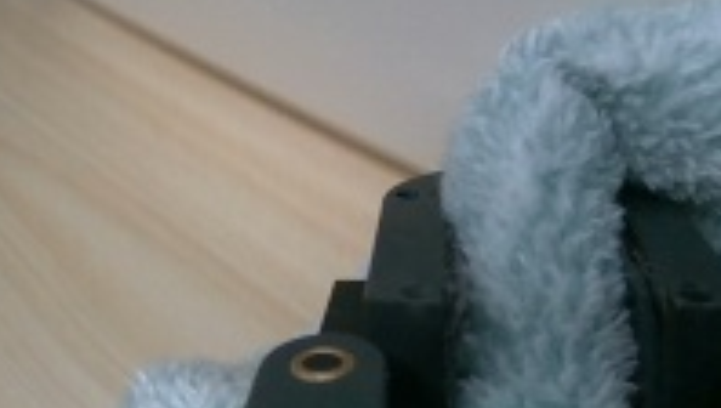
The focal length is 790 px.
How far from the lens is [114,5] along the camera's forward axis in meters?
0.239

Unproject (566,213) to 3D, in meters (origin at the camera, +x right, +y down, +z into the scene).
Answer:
(0.022, 0.001, 0.081)

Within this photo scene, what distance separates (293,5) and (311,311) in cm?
6.5

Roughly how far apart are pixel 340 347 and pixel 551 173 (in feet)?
0.094

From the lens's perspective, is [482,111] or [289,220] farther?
[289,220]

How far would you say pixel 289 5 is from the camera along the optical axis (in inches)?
6.54

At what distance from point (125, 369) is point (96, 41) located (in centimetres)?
11.5

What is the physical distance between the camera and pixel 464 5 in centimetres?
11.4

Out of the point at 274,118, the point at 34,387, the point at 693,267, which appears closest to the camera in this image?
the point at 693,267

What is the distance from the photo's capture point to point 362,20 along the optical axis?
5.75 inches

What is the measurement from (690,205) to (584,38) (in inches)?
0.92

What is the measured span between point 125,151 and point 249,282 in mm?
61

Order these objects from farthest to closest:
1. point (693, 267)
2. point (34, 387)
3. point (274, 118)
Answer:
point (274, 118), point (34, 387), point (693, 267)

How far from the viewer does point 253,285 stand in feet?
0.601

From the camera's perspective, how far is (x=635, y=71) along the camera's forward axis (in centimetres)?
8.1

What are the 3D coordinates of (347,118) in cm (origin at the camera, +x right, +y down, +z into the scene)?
(-0.2, -2.0, 18.8)

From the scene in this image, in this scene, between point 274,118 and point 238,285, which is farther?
point 274,118

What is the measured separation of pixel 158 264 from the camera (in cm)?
19.4

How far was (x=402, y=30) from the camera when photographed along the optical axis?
138mm

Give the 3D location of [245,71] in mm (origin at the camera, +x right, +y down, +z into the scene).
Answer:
(-29, -34, 207)

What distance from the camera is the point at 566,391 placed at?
0.248ft

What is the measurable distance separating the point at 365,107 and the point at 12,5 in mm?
157

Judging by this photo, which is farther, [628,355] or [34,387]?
[34,387]
